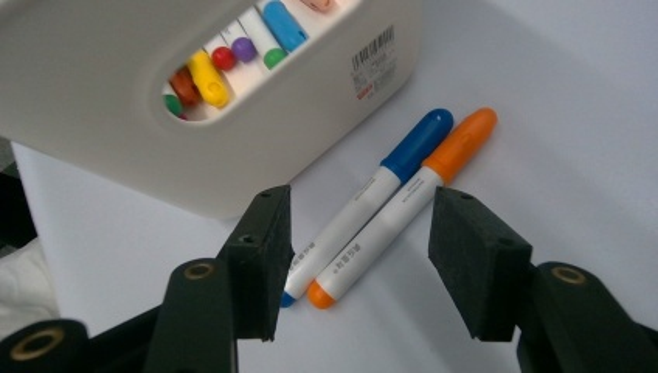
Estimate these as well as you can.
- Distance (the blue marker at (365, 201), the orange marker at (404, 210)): 2.0 cm
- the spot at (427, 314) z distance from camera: 16.2 cm
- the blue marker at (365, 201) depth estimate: 17.4 cm
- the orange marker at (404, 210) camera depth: 16.9 cm
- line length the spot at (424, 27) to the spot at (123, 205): 23.4 cm
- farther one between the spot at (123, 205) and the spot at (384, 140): the spot at (123, 205)
